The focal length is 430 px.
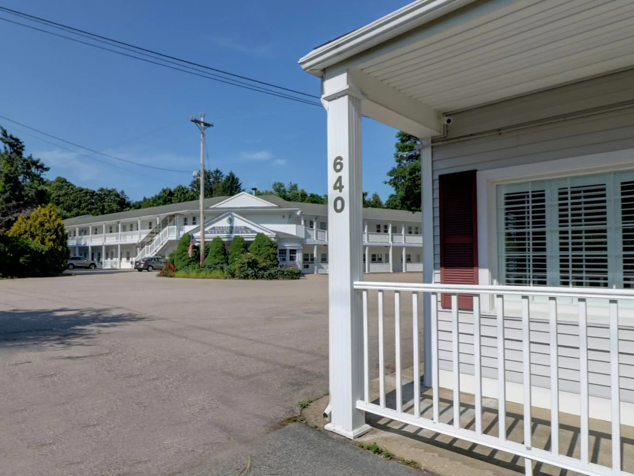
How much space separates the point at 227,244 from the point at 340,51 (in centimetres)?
3054

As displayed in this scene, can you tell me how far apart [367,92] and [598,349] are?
121 inches

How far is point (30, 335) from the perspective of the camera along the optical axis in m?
7.83

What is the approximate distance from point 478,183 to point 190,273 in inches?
1052

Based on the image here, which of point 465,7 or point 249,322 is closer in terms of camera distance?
point 465,7

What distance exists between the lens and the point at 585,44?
3356 mm

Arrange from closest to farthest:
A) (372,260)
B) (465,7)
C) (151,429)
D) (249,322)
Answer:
(465,7)
(151,429)
(249,322)
(372,260)

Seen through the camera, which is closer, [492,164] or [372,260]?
[492,164]

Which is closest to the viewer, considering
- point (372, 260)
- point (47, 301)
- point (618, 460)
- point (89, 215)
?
point (618, 460)

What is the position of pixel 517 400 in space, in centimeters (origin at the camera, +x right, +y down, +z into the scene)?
(201, 163, 430)

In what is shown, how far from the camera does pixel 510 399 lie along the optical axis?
4349 millimetres

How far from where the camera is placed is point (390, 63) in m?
3.69

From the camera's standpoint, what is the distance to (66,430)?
3641mm

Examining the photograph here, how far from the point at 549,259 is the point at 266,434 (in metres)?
3.25

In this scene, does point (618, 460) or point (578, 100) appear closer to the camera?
point (618, 460)

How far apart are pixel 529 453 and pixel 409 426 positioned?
3.89 ft

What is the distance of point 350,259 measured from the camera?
3582 mm

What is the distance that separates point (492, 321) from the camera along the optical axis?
450 centimetres

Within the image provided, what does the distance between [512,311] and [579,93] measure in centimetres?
222

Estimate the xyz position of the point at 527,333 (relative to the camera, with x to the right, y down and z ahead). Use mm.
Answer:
(1307, 589, 2658)

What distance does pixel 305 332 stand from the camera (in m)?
8.20

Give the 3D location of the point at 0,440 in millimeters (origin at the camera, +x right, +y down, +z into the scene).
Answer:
(-2448, 1569, 3426)

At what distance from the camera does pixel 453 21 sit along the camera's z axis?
306 cm
